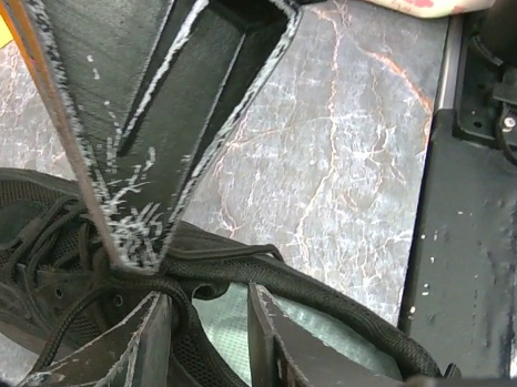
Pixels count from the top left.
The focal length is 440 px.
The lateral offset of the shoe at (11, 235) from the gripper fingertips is 9 cm to the left.
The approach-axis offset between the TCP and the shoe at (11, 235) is 5 cm.
